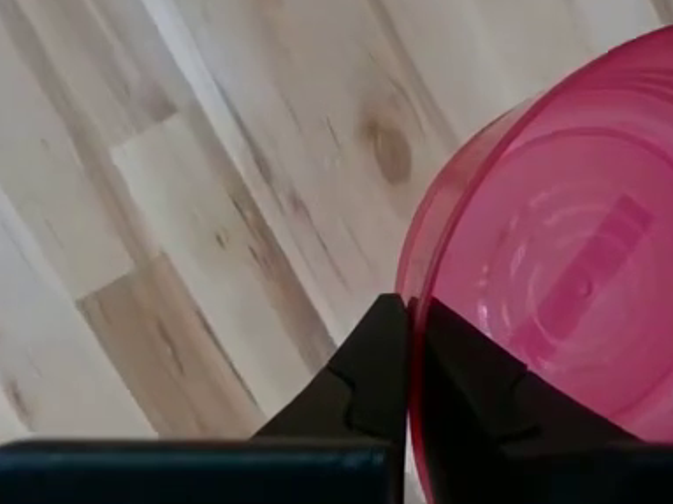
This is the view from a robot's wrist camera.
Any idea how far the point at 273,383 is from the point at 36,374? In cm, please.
approximately 10 cm
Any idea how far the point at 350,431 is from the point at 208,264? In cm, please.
approximately 20 cm
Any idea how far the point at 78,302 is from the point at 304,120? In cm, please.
approximately 13 cm
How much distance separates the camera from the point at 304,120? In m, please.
approximately 0.26 m
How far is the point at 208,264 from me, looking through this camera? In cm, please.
approximately 26 cm
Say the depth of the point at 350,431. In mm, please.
approximately 61 mm
